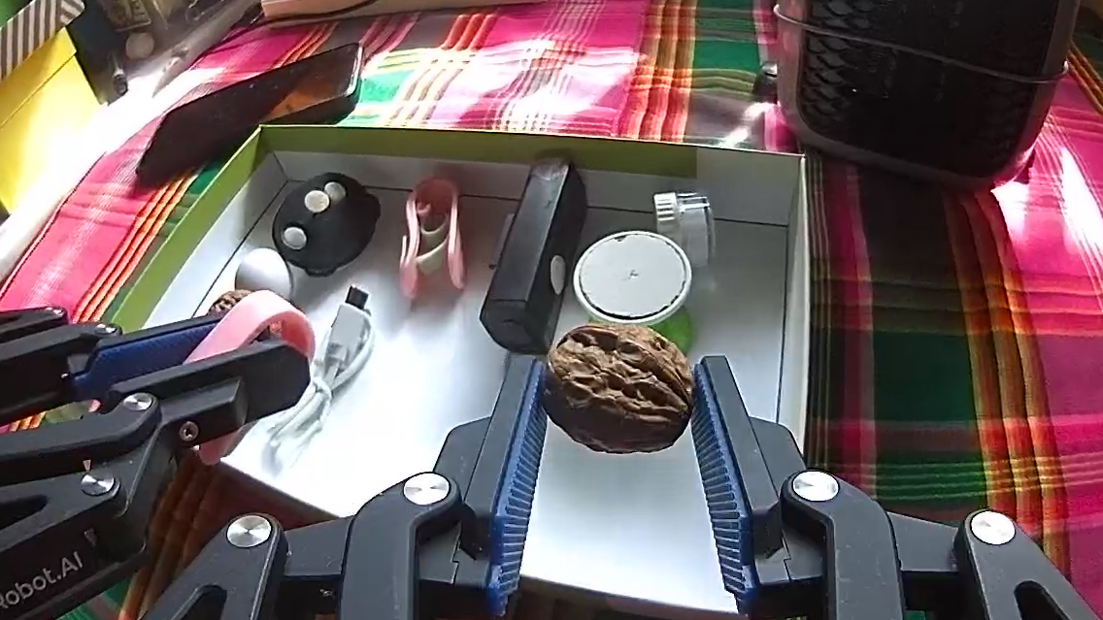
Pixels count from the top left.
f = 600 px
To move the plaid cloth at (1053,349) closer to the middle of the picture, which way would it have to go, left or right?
left
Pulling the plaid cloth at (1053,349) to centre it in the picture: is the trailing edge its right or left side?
right
